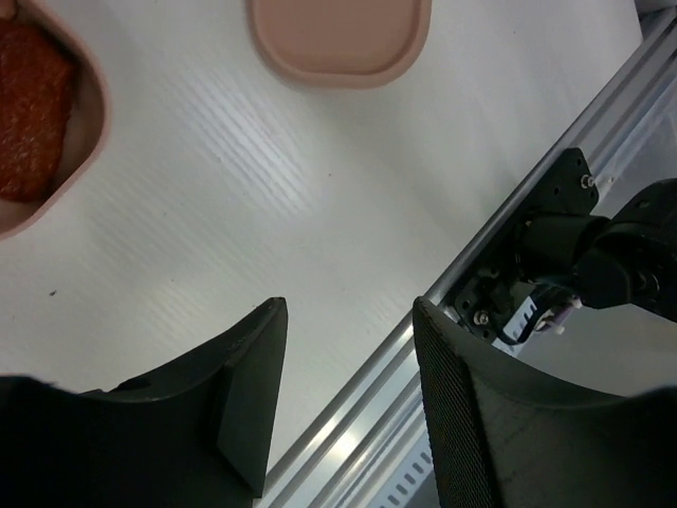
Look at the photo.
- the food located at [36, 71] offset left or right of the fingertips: Left 13.1 cm.
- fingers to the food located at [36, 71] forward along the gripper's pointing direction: 8.6 cm.
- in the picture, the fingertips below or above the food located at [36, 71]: Below.
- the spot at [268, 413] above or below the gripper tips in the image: Below.
